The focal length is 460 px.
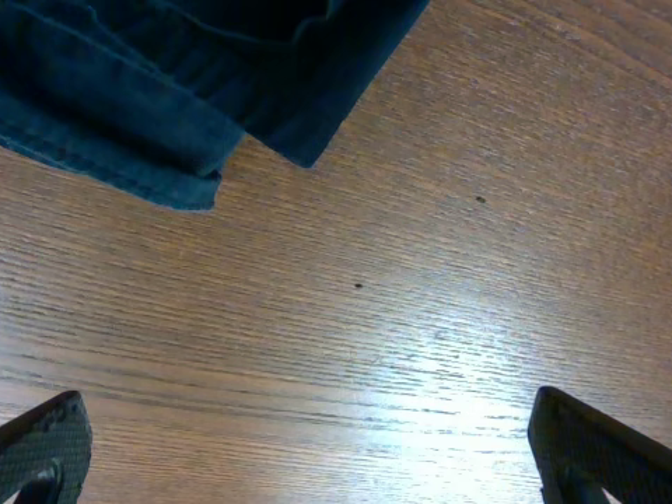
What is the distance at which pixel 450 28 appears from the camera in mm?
139

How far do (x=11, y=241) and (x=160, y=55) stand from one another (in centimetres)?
8.7

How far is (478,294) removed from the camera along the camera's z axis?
181 mm

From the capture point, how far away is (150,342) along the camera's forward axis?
0.160 meters

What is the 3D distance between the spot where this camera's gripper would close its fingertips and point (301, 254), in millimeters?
72

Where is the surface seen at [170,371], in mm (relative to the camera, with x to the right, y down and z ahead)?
(-62, 45, 166)

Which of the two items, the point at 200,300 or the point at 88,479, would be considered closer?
the point at 200,300

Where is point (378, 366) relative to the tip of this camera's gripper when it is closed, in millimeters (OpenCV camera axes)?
(23, 12, 90)

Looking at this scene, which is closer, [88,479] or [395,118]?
[395,118]

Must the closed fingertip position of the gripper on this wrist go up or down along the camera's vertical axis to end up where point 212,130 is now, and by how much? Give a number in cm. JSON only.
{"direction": "up", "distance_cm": 6.3}

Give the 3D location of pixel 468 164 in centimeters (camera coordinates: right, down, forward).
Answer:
(4.5, -3.0, 15.8)

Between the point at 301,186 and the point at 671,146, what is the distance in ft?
0.452

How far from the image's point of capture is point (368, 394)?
0.189m

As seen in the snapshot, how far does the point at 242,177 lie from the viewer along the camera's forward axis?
0.144 m

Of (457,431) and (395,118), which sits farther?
(457,431)

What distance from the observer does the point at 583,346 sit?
0.203 meters

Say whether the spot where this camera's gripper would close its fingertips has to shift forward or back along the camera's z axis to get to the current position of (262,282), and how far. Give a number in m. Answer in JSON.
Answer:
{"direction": "forward", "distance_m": 0.065}

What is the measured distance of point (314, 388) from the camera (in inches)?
7.19

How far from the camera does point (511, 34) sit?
0.144m

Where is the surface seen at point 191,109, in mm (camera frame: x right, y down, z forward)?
(-33, -32, 102)

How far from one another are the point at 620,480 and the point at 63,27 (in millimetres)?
131

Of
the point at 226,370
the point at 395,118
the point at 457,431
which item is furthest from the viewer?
the point at 457,431

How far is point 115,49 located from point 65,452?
0.082m

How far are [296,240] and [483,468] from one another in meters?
0.153

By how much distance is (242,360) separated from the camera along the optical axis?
0.171 meters

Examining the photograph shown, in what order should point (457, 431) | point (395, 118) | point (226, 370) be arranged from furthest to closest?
point (457, 431) > point (226, 370) > point (395, 118)

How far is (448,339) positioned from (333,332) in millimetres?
48
